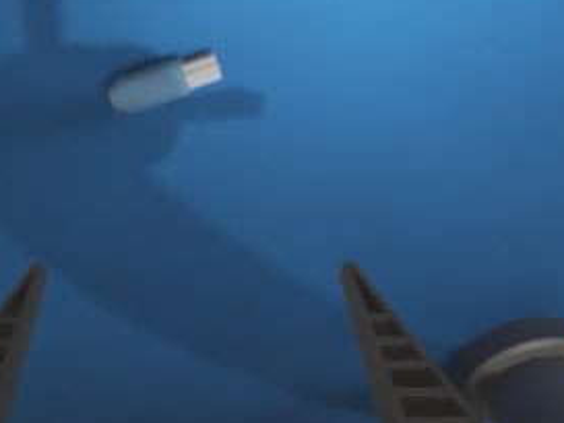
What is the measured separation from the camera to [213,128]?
0.888ft

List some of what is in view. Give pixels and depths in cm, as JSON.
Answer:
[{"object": "plug", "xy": [164, 83], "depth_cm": 23.6}]

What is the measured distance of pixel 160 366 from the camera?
0.373 metres

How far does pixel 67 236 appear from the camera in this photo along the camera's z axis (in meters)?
0.297

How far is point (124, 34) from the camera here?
234mm

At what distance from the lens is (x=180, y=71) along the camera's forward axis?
235mm

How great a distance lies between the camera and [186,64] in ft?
0.777
